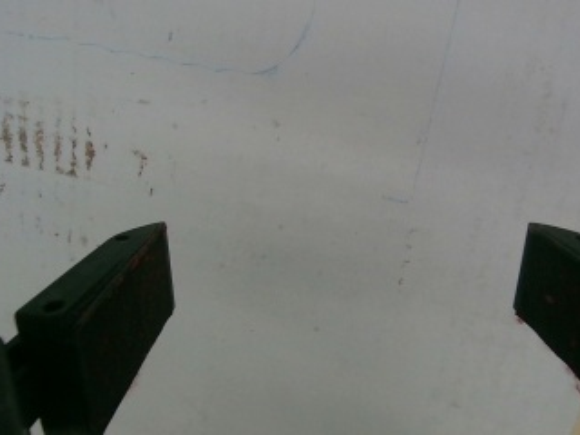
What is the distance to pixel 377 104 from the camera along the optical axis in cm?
20.3

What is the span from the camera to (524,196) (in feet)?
0.648

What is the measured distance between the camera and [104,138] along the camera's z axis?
0.234 meters

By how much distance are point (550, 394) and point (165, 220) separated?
0.792 ft

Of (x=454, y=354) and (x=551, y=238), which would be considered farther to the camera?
(x=454, y=354)

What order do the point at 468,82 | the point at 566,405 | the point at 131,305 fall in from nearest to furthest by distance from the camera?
1. the point at 131,305
2. the point at 468,82
3. the point at 566,405

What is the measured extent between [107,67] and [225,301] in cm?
15.0

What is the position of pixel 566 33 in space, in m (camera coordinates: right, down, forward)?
(0.132, -0.088, 0.181)

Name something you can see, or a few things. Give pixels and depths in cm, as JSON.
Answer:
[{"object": "white table cover", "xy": [312, 136], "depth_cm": 21.2}]

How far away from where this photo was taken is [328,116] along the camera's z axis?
208 mm

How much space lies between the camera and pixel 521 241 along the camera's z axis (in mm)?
202

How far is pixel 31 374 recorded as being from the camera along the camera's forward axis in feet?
0.205

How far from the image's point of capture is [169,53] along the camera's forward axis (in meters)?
0.218

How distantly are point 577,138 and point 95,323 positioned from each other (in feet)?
0.724

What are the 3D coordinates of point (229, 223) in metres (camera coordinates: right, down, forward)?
(-0.035, 0.004, 0.230)

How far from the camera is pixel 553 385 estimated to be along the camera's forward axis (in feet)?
0.699

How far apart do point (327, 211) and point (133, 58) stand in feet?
0.450

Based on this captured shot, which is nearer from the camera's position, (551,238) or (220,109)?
(551,238)
